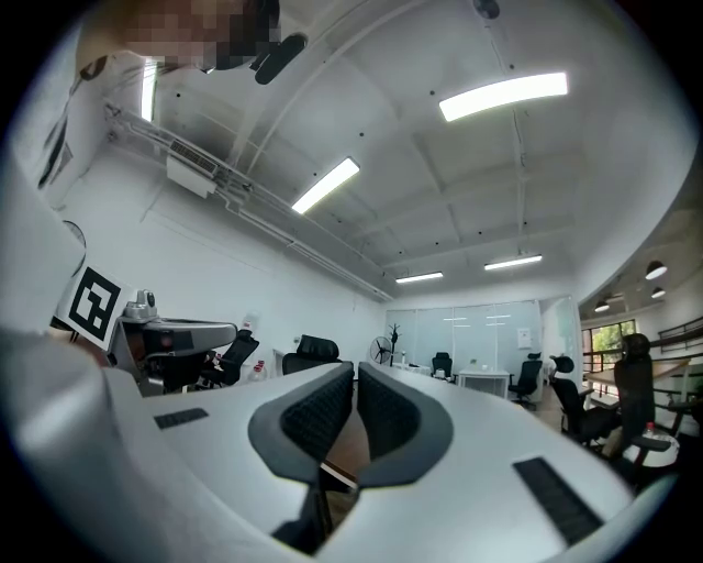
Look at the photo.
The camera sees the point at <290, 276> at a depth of eleven feet.
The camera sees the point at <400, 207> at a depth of ten feet.
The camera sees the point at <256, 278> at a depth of nine feet.
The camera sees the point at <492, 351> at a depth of ten feet.
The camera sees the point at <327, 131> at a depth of six feet.
